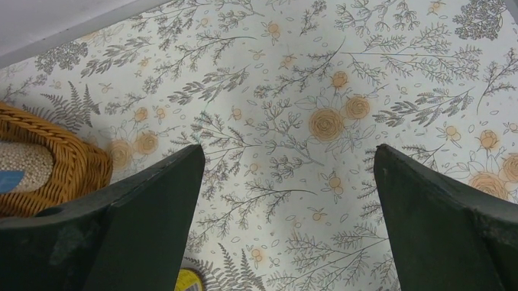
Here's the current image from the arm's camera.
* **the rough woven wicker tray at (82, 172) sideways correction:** 22.0 centimetres to the left.
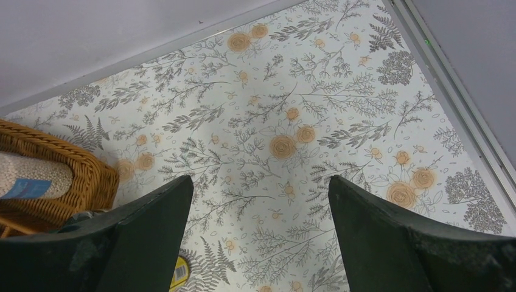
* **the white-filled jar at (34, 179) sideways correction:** 31.0 centimetres to the left.
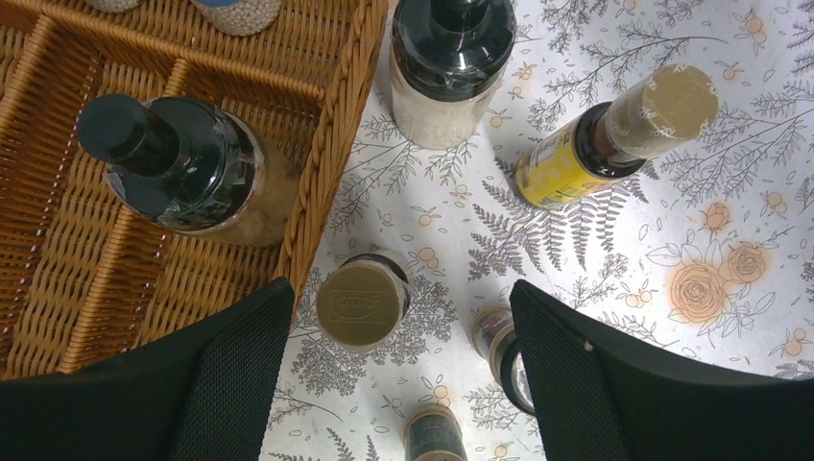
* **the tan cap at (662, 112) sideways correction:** 9.2 centimetres to the right.
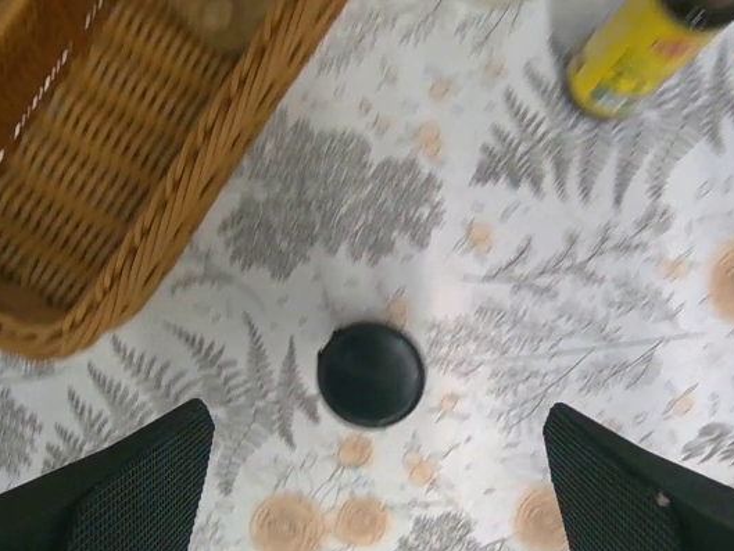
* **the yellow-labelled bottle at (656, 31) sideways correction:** 10.7 centimetres to the right.
